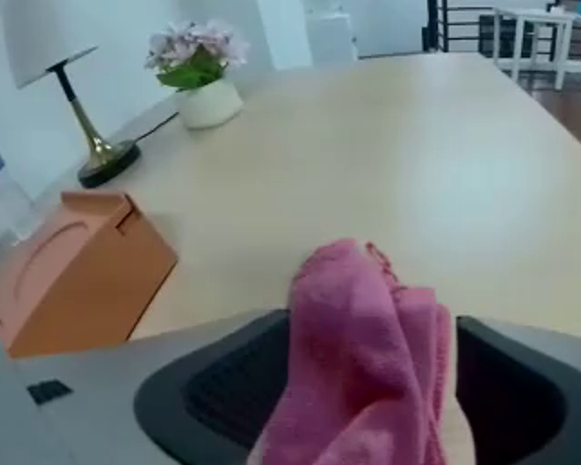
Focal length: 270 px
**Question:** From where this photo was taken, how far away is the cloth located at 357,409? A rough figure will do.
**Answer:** Approximately 11 cm.

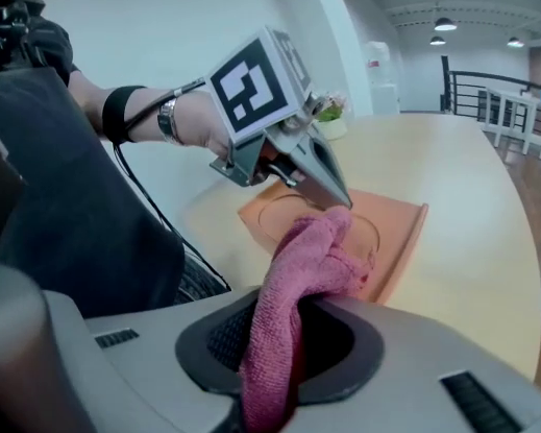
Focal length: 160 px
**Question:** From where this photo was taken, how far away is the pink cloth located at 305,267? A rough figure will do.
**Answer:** Approximately 8 cm.

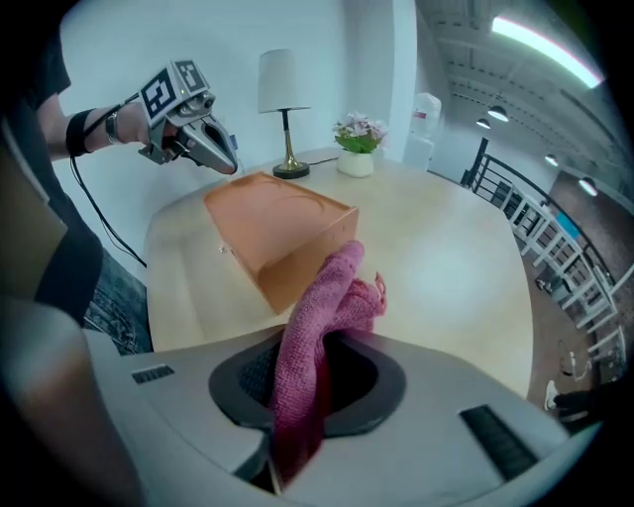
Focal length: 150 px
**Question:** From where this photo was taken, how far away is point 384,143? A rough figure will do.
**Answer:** Approximately 37 cm.

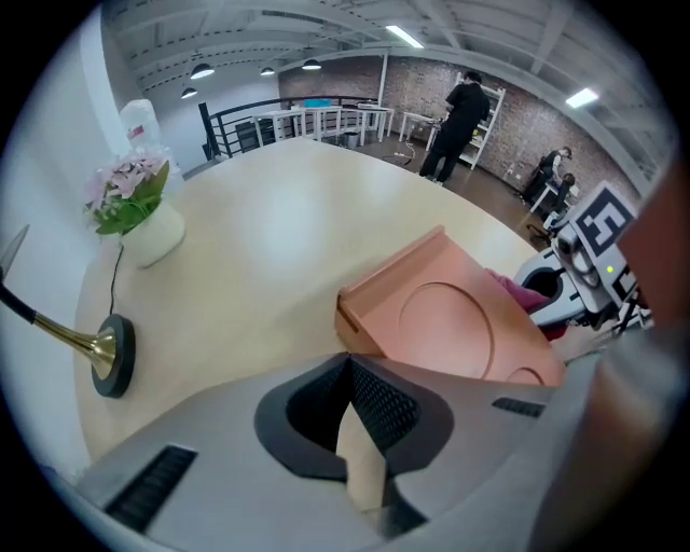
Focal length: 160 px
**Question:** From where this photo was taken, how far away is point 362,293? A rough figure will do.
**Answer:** Approximately 11 cm.

